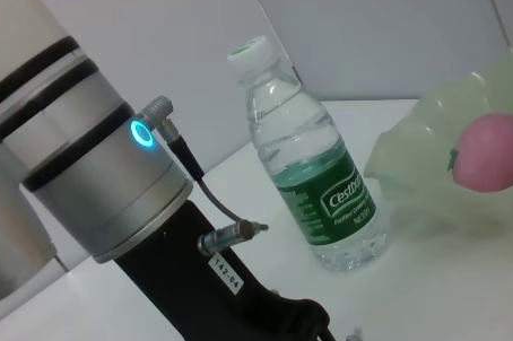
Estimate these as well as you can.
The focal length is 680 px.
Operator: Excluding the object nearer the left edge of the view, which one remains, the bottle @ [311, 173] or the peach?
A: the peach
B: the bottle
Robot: A
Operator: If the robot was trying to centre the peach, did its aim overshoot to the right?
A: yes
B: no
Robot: B
